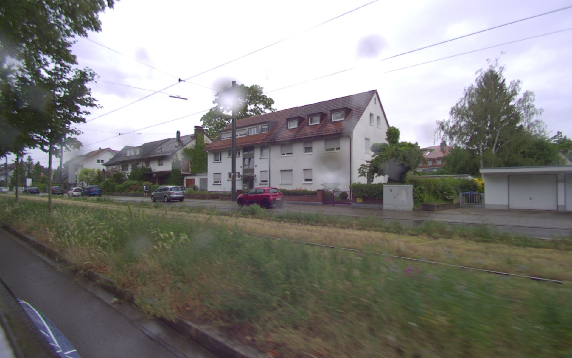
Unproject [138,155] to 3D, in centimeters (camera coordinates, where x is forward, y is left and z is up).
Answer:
(5566, 2671, 414)

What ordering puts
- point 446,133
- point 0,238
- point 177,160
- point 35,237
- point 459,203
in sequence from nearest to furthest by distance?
point 35,237 < point 0,238 < point 459,203 < point 446,133 < point 177,160

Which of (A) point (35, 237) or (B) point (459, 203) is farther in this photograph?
(B) point (459, 203)

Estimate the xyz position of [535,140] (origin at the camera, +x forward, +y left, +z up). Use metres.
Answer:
(32.38, -27.65, 3.97)

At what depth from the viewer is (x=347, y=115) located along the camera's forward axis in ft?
93.1

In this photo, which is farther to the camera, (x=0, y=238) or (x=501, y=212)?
(x=501, y=212)

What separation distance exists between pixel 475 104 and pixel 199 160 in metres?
38.5

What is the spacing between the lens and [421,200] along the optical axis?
17.9 m

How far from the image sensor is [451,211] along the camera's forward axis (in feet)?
58.8

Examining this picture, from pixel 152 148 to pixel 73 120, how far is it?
160ft

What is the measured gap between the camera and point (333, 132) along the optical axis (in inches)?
1073

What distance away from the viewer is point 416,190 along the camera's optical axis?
17779 millimetres

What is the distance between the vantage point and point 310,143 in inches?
1165

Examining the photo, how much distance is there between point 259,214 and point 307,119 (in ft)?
59.8

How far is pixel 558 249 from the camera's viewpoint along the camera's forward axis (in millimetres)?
7230

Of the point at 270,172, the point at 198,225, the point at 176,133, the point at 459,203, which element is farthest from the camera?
the point at 176,133

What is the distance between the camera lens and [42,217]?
1034 cm

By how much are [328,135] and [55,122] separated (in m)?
21.3

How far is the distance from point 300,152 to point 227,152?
11876mm

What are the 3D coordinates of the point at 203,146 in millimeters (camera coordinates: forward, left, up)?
(49801, 13162, 5104)

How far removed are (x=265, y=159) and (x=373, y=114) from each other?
12.3m

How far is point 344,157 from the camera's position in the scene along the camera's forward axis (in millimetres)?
26851

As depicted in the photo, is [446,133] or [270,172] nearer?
[270,172]
